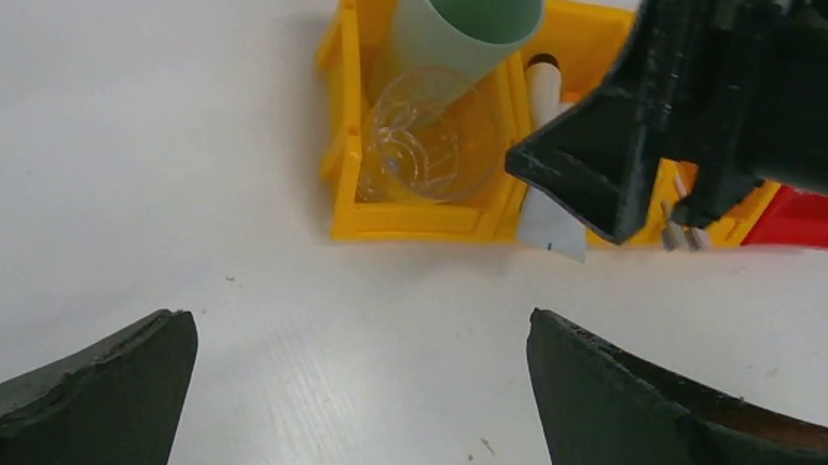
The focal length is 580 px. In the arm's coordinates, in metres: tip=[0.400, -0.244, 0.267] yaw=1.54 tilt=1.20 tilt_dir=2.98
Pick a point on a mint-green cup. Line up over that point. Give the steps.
Mint-green cup: at (471, 3)
Going straight down, the gripper lands at: (240, 389)
Error right in the picture ≈ 0.126 m
Error up in the picture ≈ 0.253 m
Picture right, in the arm's axes = (cos(yaw), sin(yaw)) = (cos(1.54), sin(1.54)) = (0.031, 1.000)
Picture up, in the arm's axes = (-sin(yaw), cos(yaw)) = (-1.000, 0.031)
Move = error right × picture right + error up × picture up = 0.126 × (0.031, 1.000) + 0.253 × (-1.000, 0.031) = (-0.249, 0.134) m
Target = tip + move = (0.400, -0.244) + (-0.249, 0.134) = (0.151, -0.110) m
Length of the move = √((-0.249)² + 0.134²) = 0.283 m
Lined up before moving (within 0.02 m)? 0.283 ≥ 0.02, so no
